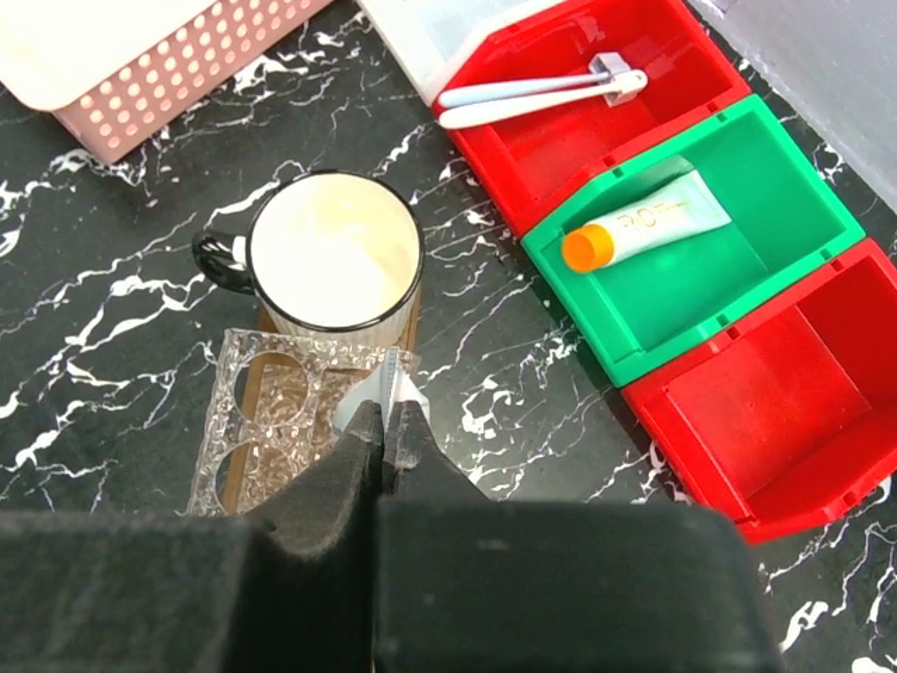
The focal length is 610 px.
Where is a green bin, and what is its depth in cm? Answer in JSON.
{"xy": [656, 302], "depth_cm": 44.2}
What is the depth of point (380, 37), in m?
0.483
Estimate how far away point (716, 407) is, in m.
0.426
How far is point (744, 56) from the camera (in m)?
0.519
